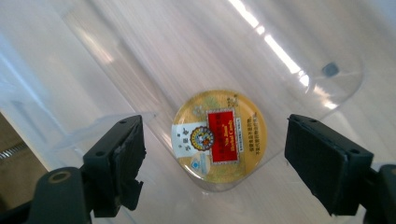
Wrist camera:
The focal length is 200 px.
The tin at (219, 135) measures 6.8 cm across.
